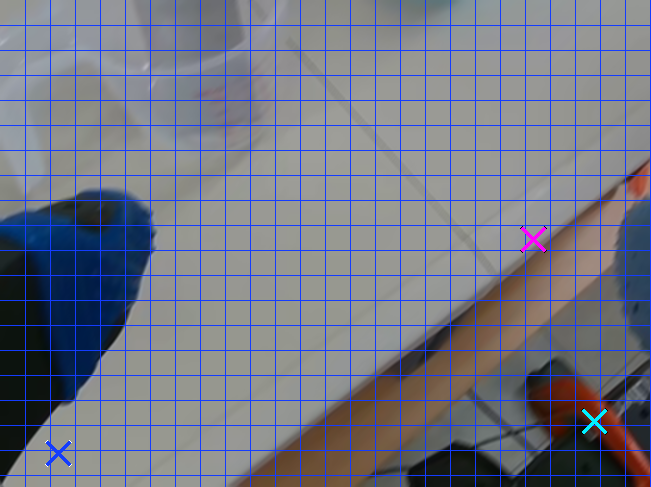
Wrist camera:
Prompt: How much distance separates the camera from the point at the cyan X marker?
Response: The depth is 48 cm.

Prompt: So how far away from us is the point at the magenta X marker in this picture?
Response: Estimated at 32 cm.

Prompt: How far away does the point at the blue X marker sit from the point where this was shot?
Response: About 28 cm.

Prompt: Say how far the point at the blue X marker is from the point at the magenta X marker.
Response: Looks like 22 cm.

